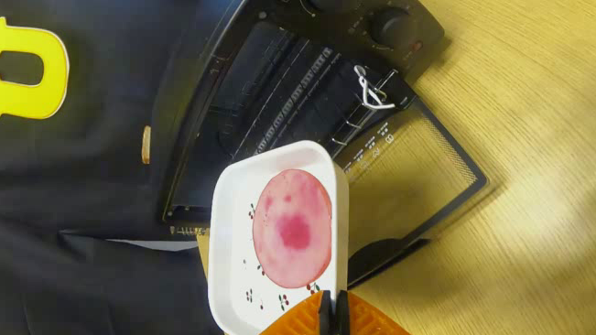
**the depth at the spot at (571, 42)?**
13.5 centimeters.

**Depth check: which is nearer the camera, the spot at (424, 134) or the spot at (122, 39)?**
The spot at (424, 134).

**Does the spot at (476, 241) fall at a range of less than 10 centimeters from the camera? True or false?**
False.

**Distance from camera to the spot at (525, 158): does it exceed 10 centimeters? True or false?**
True.

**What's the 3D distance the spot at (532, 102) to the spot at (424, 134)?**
11.0 centimeters.

